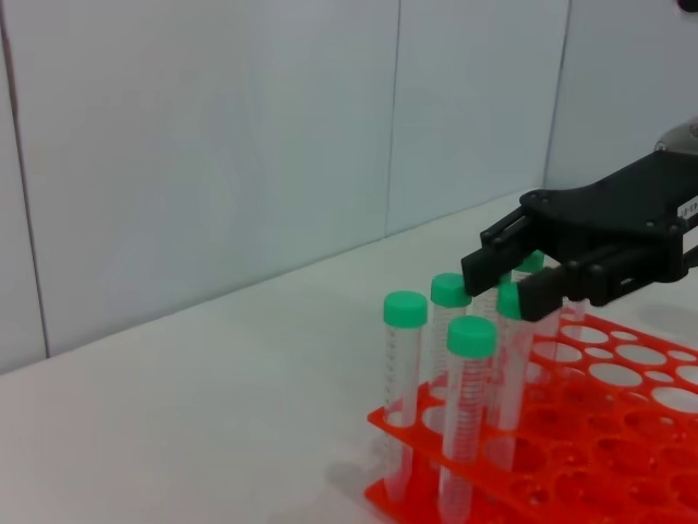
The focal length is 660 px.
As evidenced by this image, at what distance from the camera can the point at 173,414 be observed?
426mm

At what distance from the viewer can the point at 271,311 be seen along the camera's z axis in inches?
22.44

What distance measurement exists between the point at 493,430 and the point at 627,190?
5.27 inches

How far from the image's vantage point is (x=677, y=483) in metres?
0.305

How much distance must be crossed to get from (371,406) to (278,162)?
0.263 m

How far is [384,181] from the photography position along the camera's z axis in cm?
73.2

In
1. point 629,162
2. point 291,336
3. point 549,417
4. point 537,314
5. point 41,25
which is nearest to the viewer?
point 537,314

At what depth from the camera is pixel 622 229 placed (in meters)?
0.298

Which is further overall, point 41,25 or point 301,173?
point 301,173

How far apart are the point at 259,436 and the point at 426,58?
476mm

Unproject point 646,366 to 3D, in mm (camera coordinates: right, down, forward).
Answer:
(180, 60, 396)

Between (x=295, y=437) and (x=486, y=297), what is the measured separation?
146 mm

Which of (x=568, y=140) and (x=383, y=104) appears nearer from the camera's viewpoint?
(x=383, y=104)

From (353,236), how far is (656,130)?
473 millimetres

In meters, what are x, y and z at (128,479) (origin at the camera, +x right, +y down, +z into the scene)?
(-0.117, 0.118, 0.368)

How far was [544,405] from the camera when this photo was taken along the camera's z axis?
355 millimetres

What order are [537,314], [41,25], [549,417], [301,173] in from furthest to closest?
[301,173] → [41,25] → [549,417] → [537,314]

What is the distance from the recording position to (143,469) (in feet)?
1.230

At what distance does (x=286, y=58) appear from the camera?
1.905 ft

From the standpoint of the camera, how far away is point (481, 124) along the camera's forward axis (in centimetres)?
84.0

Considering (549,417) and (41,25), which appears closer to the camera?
(549,417)

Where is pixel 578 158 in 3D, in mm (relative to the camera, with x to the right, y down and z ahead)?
(346, -155, 978)

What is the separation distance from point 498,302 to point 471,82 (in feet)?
1.760
